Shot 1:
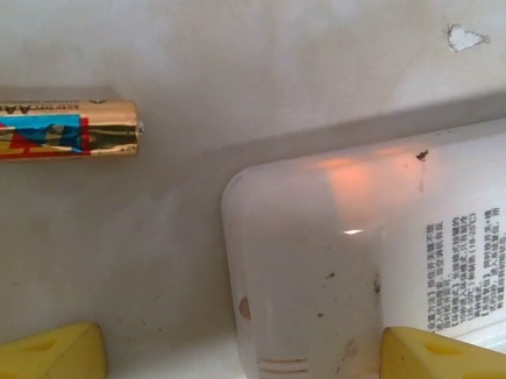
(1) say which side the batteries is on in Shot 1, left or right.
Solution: left
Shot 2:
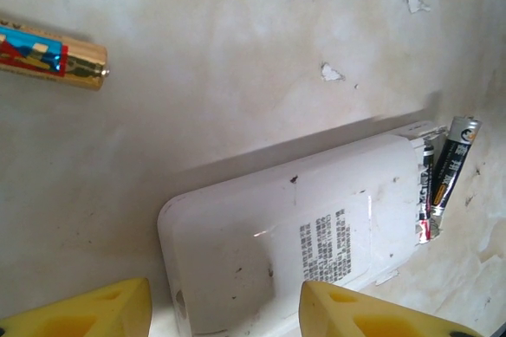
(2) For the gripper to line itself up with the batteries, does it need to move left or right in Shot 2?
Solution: right
